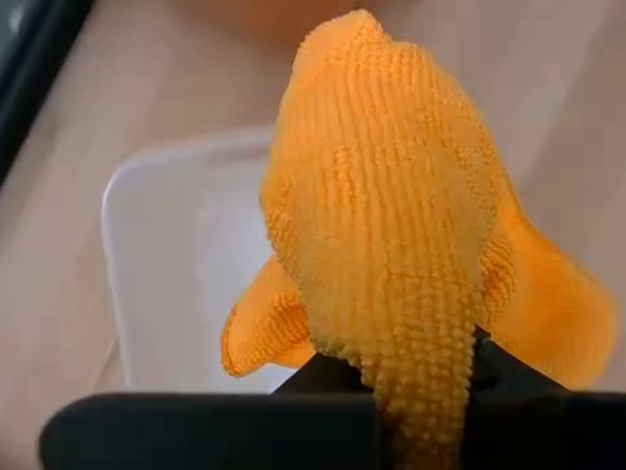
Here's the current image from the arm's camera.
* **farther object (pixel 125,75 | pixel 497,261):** pixel 125,75
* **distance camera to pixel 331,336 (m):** 0.07
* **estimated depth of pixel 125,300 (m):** 0.30
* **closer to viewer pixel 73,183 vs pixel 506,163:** pixel 506,163
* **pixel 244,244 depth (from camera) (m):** 0.29
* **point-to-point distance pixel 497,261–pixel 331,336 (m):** 0.07
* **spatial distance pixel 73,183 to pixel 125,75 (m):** 0.08
